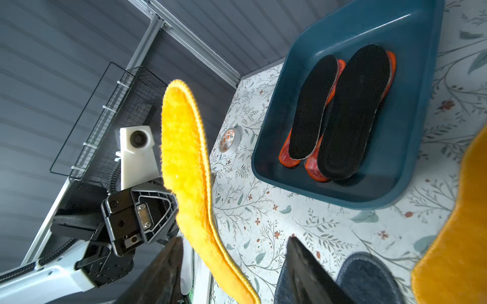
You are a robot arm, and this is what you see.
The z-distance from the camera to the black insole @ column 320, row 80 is 36.5 centimeters.
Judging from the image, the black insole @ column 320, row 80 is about 23.0 centimeters long.
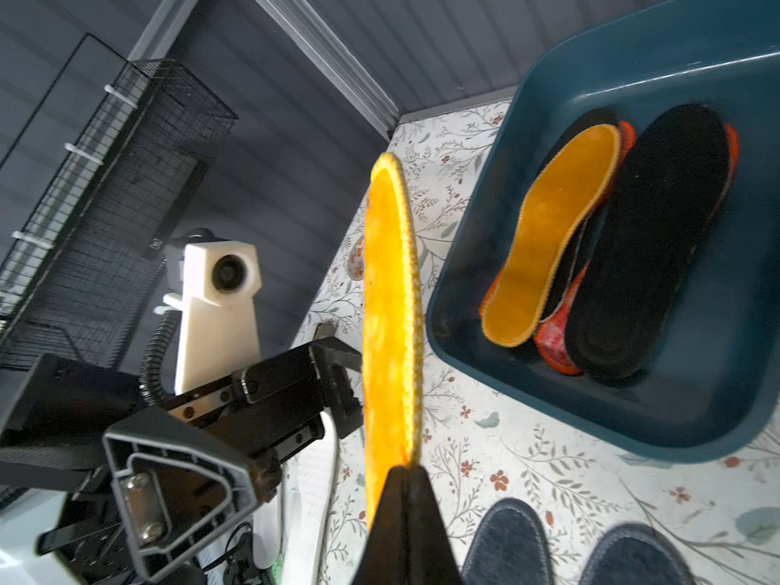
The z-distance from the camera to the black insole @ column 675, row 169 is 27.8 centimeters.
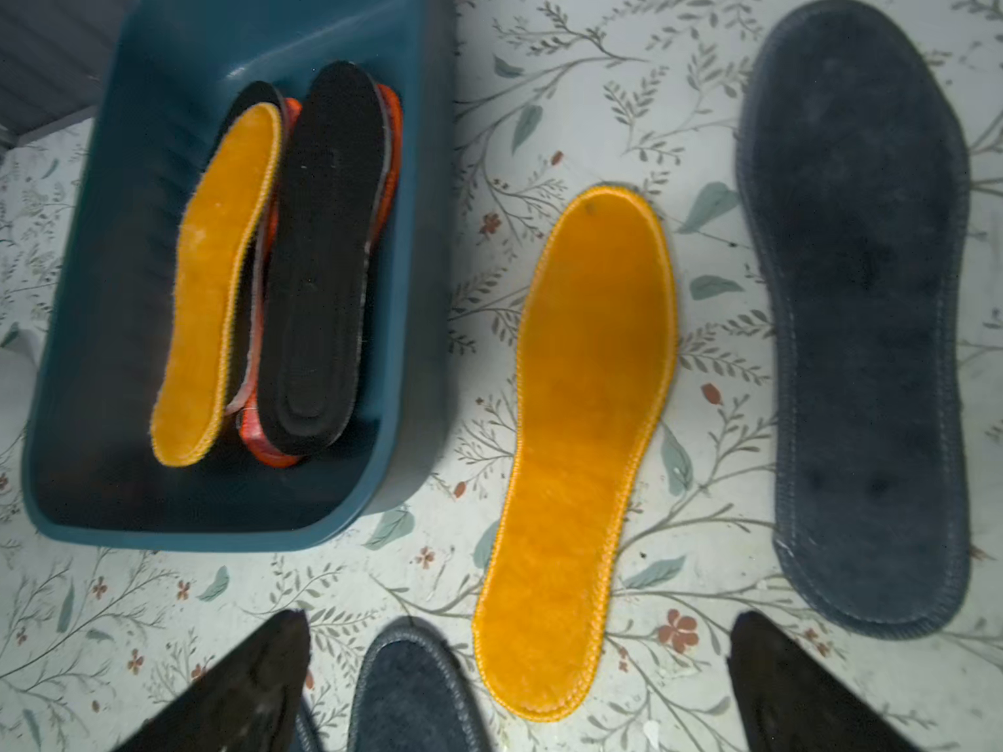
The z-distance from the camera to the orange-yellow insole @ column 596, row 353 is 21.7 centimeters.
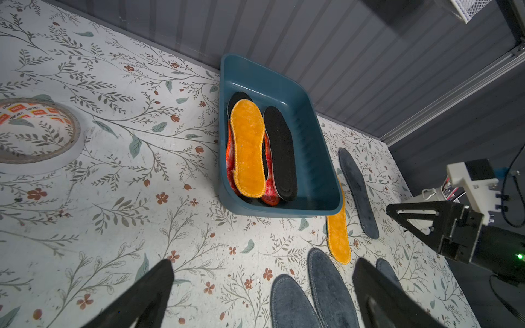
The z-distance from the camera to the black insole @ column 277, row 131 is 43.0 centimeters.
